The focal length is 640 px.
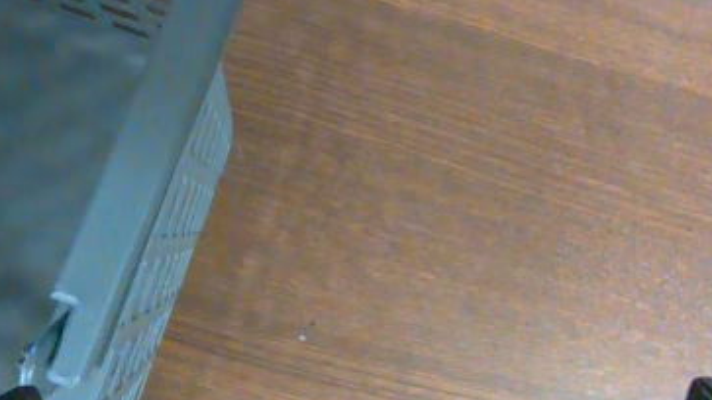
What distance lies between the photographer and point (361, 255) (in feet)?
1.44

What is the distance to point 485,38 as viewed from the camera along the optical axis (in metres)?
0.45

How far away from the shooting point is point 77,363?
15.8 cm

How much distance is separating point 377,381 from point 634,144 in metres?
0.25

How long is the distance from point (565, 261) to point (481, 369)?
95 millimetres

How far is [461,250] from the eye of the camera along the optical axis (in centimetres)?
44.1

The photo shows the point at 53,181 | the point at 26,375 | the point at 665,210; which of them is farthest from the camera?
the point at 665,210

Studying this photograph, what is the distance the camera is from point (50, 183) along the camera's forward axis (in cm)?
41.7

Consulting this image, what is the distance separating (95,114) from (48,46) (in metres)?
0.06

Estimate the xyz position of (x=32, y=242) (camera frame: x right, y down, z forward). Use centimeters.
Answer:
(-20.8, 2.7, 41.3)

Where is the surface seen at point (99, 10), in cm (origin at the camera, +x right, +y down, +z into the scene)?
(-15.9, -11.8, 39.7)

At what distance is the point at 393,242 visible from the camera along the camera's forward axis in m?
0.44

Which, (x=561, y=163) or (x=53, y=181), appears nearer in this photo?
(x=53, y=181)

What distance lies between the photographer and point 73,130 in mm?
420

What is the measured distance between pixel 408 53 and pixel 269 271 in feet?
0.59

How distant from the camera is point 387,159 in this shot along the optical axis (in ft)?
1.46

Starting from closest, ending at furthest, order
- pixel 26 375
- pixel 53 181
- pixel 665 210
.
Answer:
pixel 26 375, pixel 53 181, pixel 665 210

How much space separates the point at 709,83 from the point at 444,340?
0.27 meters

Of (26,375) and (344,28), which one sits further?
(344,28)

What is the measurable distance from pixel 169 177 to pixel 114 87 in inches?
11.61

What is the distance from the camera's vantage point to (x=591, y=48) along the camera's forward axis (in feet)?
1.49

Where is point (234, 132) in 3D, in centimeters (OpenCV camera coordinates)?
(-8.4, -4.7, 44.4)
